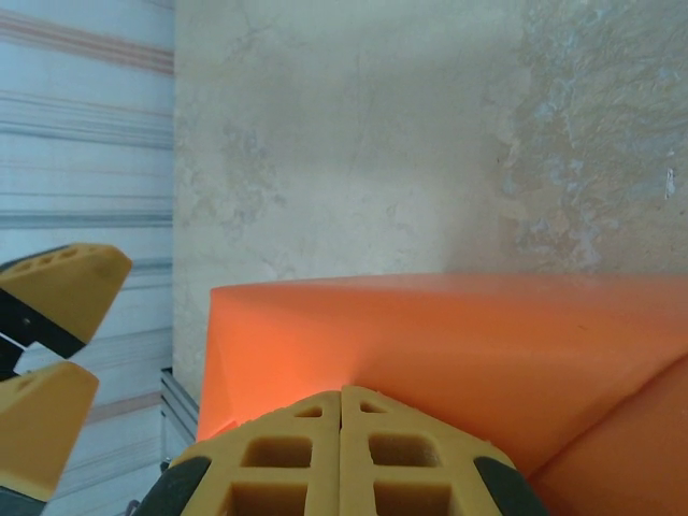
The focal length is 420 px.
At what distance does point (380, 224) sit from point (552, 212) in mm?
118

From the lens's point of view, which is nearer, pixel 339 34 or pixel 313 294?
pixel 313 294

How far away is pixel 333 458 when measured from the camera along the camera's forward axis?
0.209 ft

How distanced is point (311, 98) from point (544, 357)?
1.048ft

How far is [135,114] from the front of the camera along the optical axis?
1.918 ft

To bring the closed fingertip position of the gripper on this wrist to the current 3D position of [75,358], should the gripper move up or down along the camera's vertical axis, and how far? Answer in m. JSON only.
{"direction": "down", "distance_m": 0.115}

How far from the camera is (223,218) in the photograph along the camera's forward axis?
48.0cm

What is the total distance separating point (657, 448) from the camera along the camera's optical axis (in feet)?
0.19

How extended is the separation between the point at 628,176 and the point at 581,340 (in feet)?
0.50

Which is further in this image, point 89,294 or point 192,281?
point 192,281

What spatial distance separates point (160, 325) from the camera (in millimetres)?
673

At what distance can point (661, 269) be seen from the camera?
0.18 m

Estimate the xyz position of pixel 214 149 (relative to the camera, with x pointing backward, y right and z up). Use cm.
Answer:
(-48.7, -14.7, 12.2)

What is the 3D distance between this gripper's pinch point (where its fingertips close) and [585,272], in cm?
15.7

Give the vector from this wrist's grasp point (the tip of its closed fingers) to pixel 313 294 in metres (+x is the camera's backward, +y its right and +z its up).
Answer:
(-0.033, -0.009, 0.022)

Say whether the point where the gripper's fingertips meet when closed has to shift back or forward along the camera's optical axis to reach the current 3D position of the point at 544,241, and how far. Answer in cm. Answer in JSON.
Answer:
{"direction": "forward", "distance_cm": 11.8}

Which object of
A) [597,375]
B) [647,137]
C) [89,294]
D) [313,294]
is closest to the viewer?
[597,375]

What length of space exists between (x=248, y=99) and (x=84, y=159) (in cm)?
28.6

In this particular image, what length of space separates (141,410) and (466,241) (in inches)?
25.57

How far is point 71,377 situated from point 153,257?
53.5 centimetres

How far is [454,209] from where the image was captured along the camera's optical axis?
0.25m

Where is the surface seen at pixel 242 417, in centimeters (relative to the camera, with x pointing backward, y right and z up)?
(-13.0, -3.1, -5.0)

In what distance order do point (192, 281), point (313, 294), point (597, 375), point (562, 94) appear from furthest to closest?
point (192, 281)
point (562, 94)
point (313, 294)
point (597, 375)

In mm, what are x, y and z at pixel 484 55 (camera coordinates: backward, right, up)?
(-229, 78, 109)

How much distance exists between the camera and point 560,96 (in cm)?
20.1

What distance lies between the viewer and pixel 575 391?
0.06 meters

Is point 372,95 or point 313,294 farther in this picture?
point 372,95
